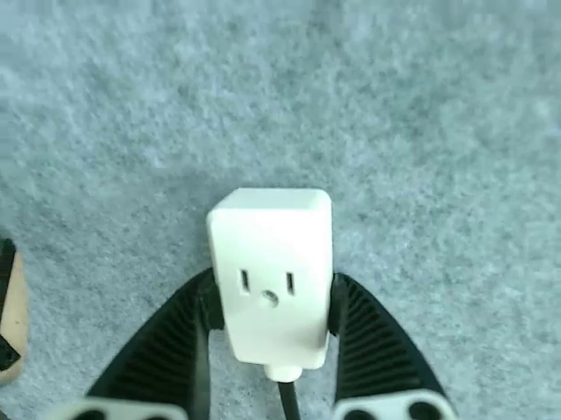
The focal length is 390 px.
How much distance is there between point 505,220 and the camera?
0.106 m

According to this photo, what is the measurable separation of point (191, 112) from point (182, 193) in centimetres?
2.5

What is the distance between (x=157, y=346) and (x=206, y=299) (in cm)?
1.8

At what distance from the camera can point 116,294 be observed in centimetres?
13.9

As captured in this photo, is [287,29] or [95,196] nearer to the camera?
[287,29]

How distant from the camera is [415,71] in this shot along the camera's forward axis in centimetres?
9.6

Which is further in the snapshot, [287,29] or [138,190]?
[138,190]

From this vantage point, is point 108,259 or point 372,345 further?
point 108,259

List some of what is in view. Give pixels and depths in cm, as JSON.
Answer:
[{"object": "white outlet socket", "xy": [269, 254], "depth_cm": 10.0}]

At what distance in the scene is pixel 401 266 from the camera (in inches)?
4.57

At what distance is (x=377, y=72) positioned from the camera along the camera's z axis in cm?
9.8

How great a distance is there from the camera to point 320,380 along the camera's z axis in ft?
0.452

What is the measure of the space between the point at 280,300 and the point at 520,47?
0.084m

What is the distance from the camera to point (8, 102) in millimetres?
118

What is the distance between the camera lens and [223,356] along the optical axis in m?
0.141

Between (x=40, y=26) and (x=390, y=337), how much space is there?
12.3 cm

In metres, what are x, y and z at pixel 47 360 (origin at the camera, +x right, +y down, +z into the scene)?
(-0.097, 0.060, 0.158)

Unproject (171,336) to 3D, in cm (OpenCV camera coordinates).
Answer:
(-2.8, 3.0, 9.5)
